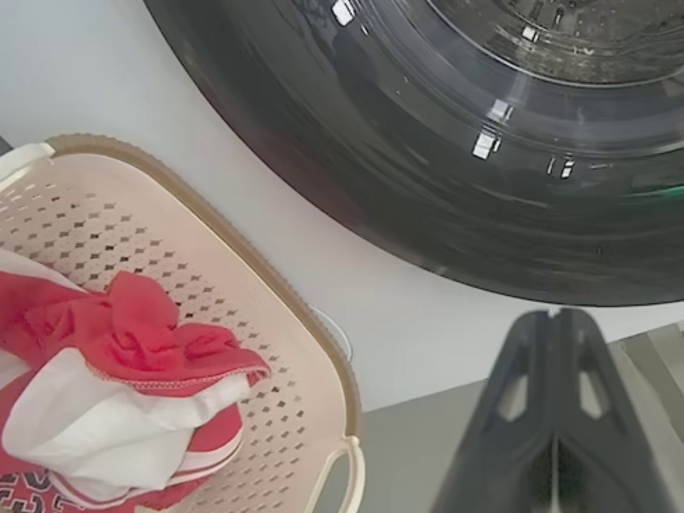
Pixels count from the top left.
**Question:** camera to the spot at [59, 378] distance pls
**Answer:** 0.420 m

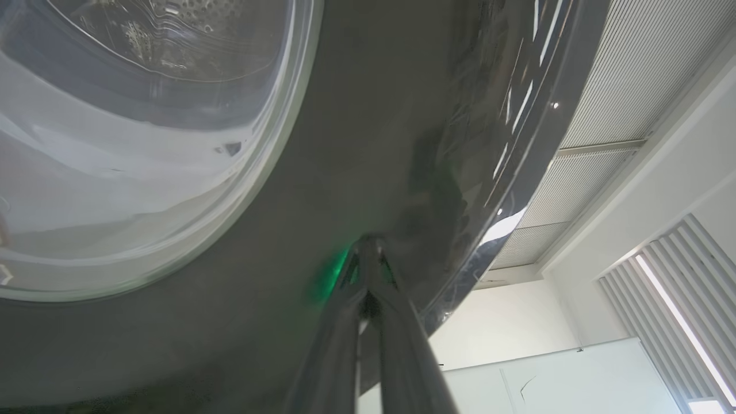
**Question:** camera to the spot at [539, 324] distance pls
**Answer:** 2.380 m

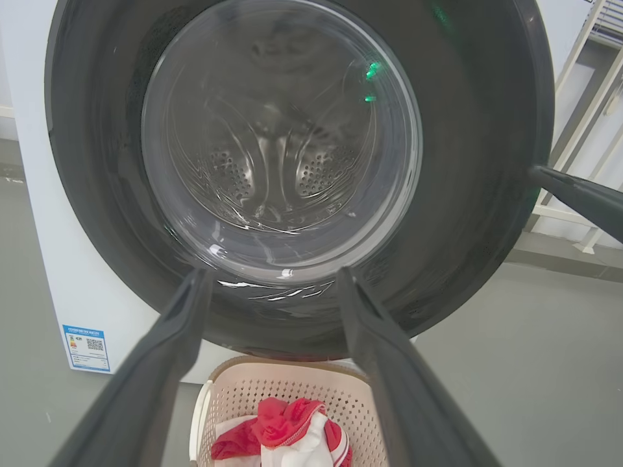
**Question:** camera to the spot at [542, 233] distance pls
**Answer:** 1.661 m

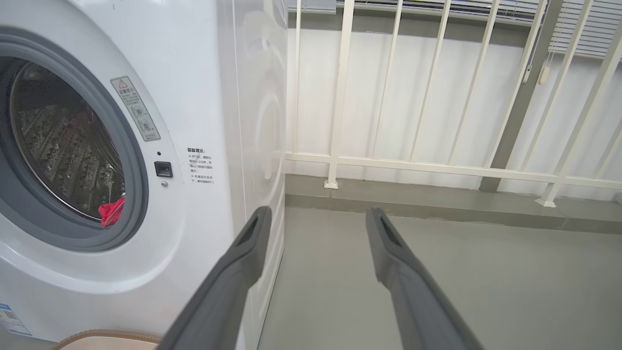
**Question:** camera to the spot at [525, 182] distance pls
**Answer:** 1.264 m

